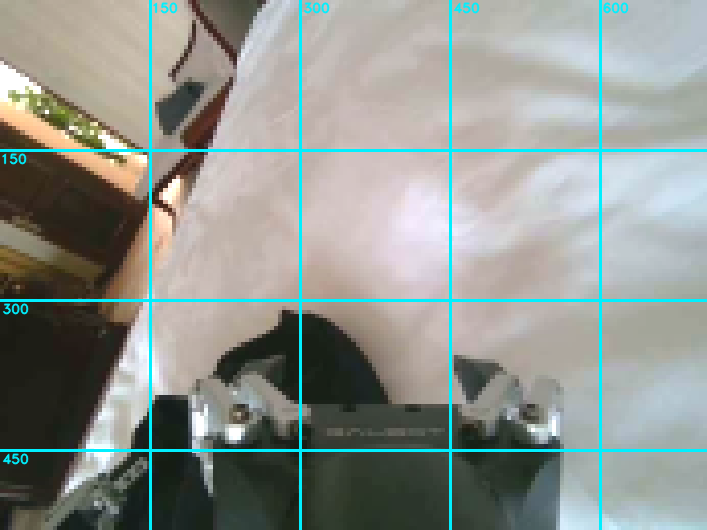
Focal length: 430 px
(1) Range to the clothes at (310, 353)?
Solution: 12.1 in
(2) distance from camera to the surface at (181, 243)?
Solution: 28.7 in
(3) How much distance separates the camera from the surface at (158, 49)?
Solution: 132.6 in
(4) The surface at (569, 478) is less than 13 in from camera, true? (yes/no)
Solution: yes
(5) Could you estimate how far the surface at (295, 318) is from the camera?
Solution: 13.1 in
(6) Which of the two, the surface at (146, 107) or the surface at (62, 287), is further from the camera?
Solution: the surface at (62, 287)
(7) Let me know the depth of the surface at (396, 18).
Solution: 19.9 in
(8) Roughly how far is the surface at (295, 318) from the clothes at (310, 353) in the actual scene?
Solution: 1.5 in
